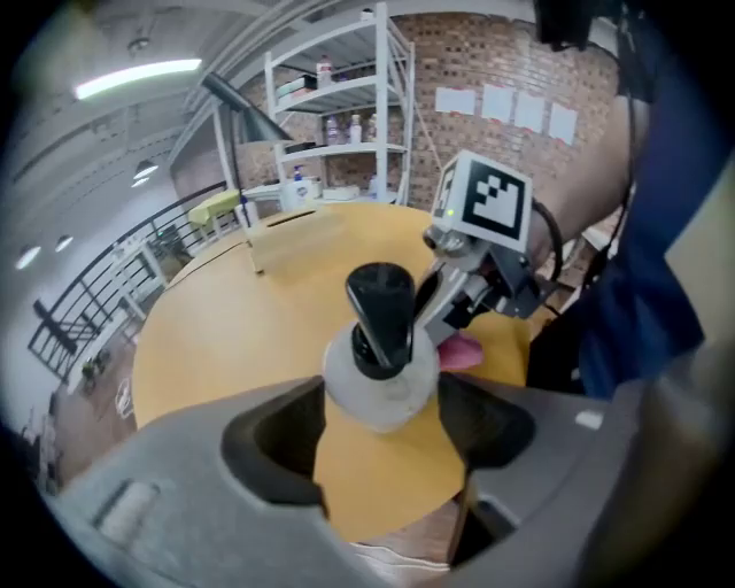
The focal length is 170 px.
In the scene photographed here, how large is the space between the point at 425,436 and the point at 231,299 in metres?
0.41

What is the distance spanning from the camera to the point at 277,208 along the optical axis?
221.2 centimetres

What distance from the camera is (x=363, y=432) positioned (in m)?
0.15

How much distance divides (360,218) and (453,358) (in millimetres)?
552

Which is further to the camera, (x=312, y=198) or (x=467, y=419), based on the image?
(x=312, y=198)

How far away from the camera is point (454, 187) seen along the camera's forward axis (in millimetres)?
107

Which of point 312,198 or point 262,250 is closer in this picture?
point 262,250

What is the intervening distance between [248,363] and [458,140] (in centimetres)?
176.2

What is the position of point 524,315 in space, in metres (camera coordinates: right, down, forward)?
(0.157, 0.025, 0.148)

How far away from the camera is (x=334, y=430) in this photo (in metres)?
0.15

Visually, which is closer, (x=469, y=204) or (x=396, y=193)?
(x=469, y=204)

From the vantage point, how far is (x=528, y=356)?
0.642 ft

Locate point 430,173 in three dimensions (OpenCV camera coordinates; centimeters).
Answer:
(47.7, -103.3, 130.9)

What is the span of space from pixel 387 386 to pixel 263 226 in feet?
1.43

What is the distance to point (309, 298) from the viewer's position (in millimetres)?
298

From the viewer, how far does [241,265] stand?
0.39 metres

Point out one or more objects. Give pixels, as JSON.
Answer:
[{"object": "soap dispenser", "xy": [379, 373]}]

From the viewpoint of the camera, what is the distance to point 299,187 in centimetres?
53.9
